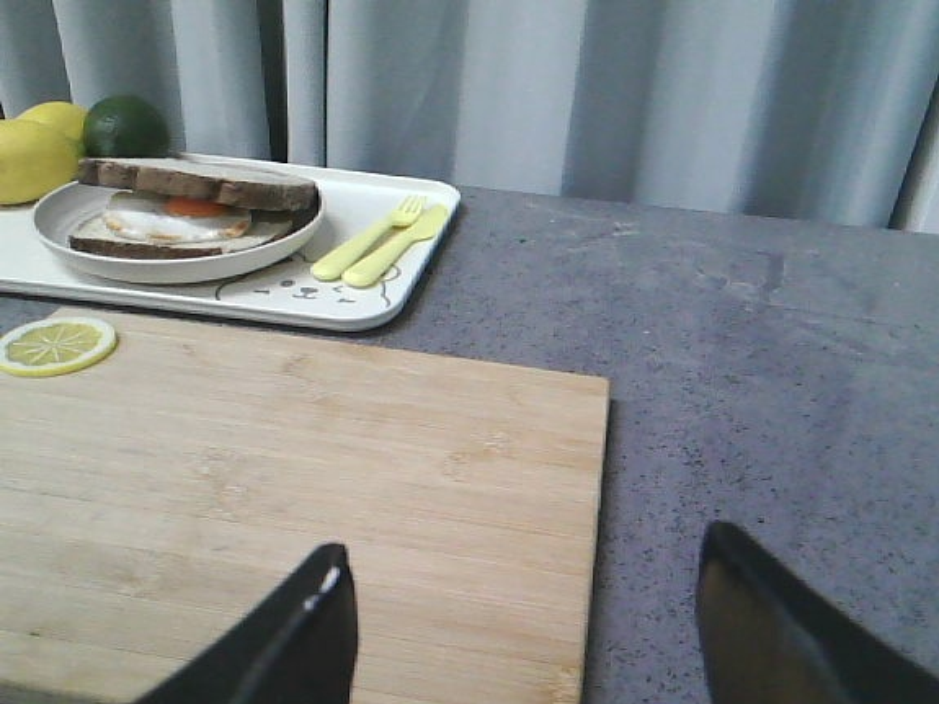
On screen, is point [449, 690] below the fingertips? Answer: Yes.
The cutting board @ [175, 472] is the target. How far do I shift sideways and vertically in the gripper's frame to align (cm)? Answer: Go 15.7cm left and 9.7cm down.
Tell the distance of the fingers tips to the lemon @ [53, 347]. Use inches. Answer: 16.0in, roughly.
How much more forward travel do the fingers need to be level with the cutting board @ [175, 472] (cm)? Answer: Looks like 22.2cm.
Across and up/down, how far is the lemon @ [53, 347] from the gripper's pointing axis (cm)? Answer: Move the gripper 25.3cm left and 6.8cm down.
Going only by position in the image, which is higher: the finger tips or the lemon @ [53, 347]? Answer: The lemon @ [53, 347] is higher in the image.
